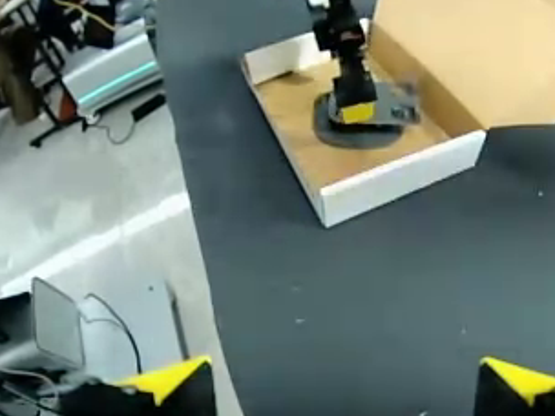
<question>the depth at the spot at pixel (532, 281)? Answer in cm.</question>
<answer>roughly 23 centimetres</answer>
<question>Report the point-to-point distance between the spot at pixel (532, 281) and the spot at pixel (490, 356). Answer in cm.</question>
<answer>roughly 7 centimetres</answer>
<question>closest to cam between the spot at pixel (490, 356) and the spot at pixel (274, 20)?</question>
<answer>the spot at pixel (490, 356)</answer>
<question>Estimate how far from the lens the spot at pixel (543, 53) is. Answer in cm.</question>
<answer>roughly 24 centimetres</answer>
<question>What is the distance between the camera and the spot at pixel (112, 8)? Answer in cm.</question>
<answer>roughly 147 centimetres</answer>
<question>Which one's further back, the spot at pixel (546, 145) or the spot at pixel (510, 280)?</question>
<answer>the spot at pixel (546, 145)</answer>
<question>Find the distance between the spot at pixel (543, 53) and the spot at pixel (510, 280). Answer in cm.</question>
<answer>roughly 19 centimetres</answer>
